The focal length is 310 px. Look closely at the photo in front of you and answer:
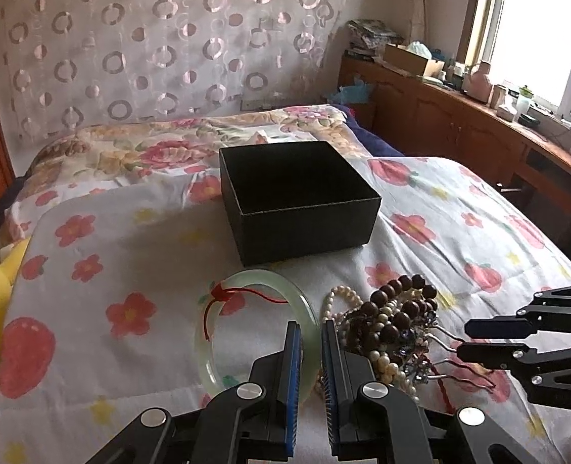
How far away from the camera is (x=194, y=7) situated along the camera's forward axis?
1489 mm

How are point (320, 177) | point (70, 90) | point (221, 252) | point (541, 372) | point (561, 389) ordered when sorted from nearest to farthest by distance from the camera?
point (561, 389) → point (541, 372) → point (221, 252) → point (320, 177) → point (70, 90)

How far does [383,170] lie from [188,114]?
1.84 meters

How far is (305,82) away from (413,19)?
93.0 centimetres

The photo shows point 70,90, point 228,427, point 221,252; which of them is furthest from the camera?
point 70,90

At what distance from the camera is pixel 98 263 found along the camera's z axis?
0.865ft

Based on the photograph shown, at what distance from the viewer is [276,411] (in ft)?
0.24

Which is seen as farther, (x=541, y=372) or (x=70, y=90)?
(x=70, y=90)

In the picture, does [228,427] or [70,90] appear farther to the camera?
[70,90]

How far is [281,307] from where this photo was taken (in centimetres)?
24.3

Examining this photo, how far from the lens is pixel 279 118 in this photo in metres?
1.34

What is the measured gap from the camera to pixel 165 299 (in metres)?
0.24

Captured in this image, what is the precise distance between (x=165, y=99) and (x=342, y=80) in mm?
1285

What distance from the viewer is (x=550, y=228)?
3.671ft

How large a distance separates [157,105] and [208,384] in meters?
2.06

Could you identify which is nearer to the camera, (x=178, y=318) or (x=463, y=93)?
(x=178, y=318)

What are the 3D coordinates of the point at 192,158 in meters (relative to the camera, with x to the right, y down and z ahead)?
(-0.322, -0.254, 1.020)

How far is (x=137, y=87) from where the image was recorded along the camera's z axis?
166.3 cm

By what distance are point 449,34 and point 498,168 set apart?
3.730 ft

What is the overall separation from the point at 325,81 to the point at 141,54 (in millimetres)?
1327

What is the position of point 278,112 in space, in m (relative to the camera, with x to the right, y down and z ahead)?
(-0.041, -0.557, 1.386)

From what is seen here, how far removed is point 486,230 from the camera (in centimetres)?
35.5

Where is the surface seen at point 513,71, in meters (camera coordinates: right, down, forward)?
(1.417, -1.075, 1.391)
